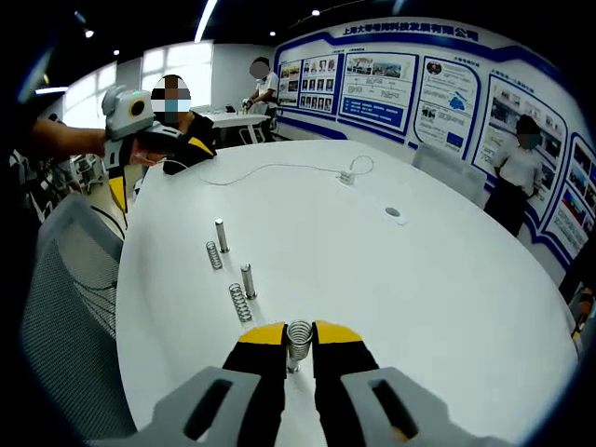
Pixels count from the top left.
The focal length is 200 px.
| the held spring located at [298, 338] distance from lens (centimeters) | 11 |
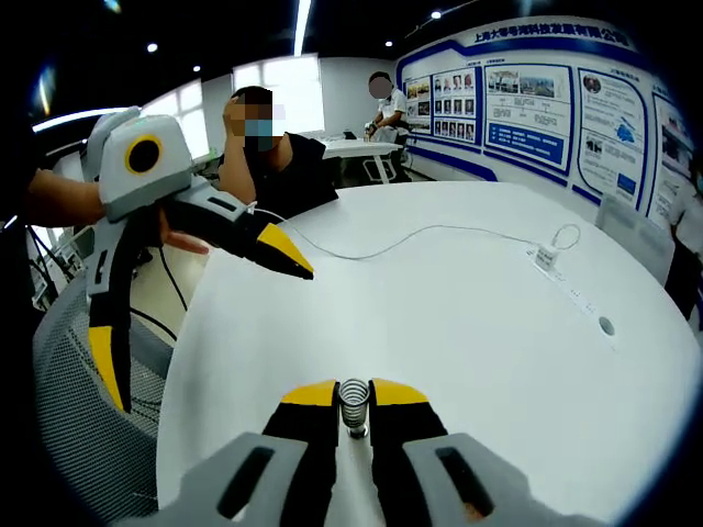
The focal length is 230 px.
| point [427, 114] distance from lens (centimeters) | 292 |
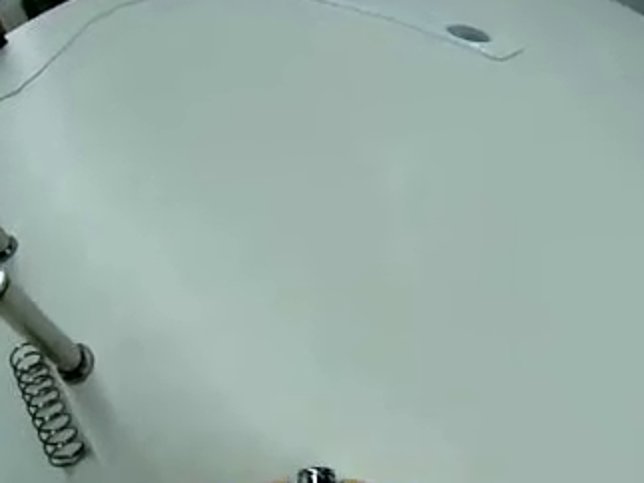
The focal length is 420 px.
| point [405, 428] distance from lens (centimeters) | 12 |
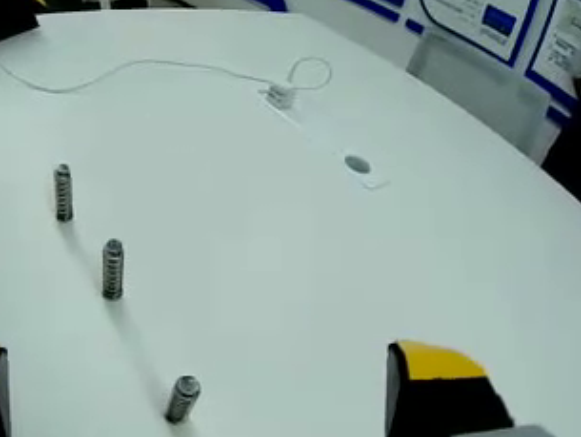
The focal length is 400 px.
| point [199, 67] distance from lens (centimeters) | 66 |
